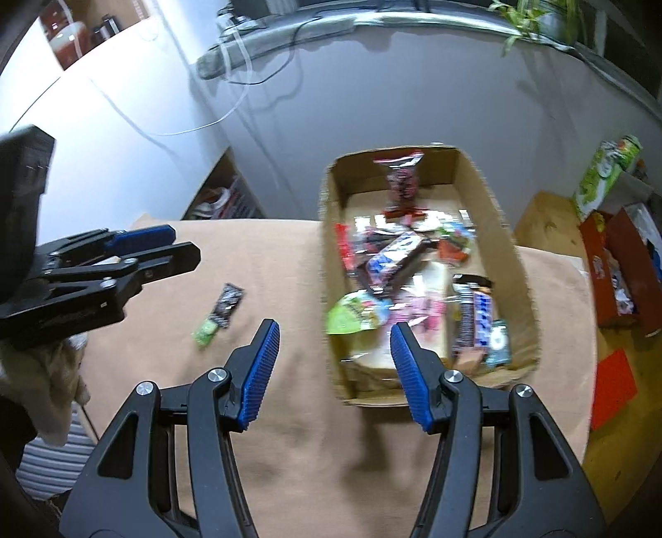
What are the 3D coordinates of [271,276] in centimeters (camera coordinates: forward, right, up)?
(29.4, -7.1, -1.8)

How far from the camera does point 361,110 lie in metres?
0.53

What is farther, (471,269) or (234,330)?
(234,330)

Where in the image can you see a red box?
(624, 263)

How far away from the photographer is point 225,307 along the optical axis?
0.28 metres

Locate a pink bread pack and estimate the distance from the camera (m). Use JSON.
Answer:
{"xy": [418, 315], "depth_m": 0.198}

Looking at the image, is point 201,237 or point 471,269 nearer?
point 471,269

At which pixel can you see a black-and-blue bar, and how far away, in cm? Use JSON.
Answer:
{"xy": [476, 315], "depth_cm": 19.0}

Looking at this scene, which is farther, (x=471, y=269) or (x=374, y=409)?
(x=471, y=269)

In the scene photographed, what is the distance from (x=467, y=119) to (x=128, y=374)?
0.82 metres

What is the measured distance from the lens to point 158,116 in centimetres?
43.6

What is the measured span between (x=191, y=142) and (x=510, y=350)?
2.588 ft

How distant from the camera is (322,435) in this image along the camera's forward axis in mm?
199

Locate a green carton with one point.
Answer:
(604, 174)

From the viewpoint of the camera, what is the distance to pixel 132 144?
1.287 feet

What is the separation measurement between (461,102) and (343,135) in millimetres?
314

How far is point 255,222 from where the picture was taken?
344mm

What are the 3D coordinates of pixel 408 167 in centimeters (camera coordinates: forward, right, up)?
(26.1, 8.5, 10.4)

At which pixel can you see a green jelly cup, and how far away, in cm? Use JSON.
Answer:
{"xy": [352, 317], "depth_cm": 18.6}

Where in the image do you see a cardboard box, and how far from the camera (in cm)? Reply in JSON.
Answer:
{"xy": [513, 265], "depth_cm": 18.7}

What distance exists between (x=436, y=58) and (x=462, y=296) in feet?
1.58

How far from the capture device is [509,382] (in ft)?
0.44

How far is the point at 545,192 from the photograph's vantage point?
54.5 cm
